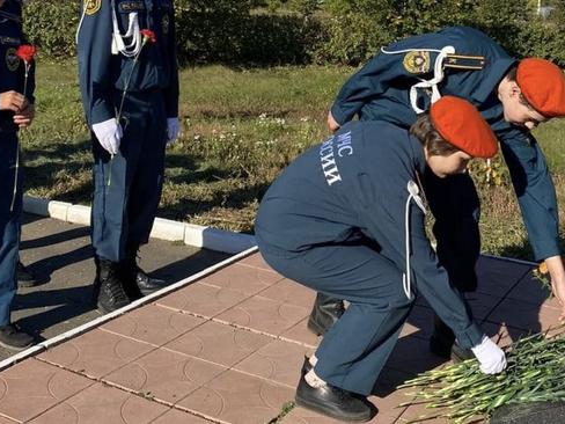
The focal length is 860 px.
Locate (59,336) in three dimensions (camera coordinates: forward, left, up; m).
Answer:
(4.04, 1.04, -0.58)

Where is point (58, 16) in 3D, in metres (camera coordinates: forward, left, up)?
(17.88, 4.62, 4.02)

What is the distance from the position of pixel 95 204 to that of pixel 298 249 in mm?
1708

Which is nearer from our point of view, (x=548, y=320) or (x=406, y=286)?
(x=406, y=286)

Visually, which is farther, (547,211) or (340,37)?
(340,37)

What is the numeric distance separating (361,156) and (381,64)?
637 millimetres

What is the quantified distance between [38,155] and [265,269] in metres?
4.21

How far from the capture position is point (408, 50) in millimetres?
3405

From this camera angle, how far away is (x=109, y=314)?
4.33m

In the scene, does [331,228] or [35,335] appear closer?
[331,228]

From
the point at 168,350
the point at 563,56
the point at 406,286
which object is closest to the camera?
the point at 406,286

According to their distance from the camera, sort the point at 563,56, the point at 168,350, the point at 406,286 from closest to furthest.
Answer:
the point at 406,286
the point at 168,350
the point at 563,56

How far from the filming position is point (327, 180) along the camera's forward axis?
316 centimetres

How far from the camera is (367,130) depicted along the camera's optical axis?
3.14 metres

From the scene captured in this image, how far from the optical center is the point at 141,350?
12.9 feet

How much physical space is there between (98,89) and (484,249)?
2.75m

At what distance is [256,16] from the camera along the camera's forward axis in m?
17.9

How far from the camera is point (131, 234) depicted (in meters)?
4.83

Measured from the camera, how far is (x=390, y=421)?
3.35m

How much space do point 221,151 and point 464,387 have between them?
215 inches

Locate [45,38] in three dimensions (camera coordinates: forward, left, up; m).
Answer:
(17.92, 4.89, 3.57)

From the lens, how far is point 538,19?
16730mm

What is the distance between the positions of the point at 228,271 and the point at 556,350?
2.13 meters
